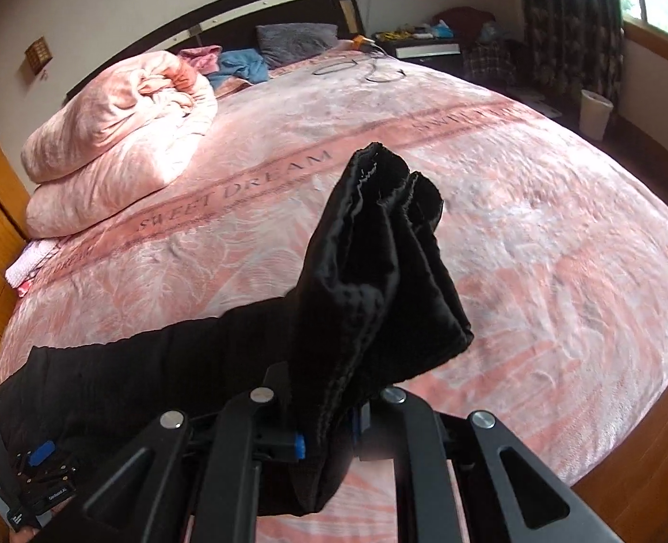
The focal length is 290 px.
The point at x=267, y=306 sits 10.8 inches from the camera.
The distance between the lens and the point at x=174, y=227 is 18.4 inches.
Checking the point at x=532, y=319 against the point at x=76, y=277, the farther from the camera turns out to be the point at x=76, y=277.
As far as I can tell, the point at x=476, y=438 is 2.4 inches from the camera.
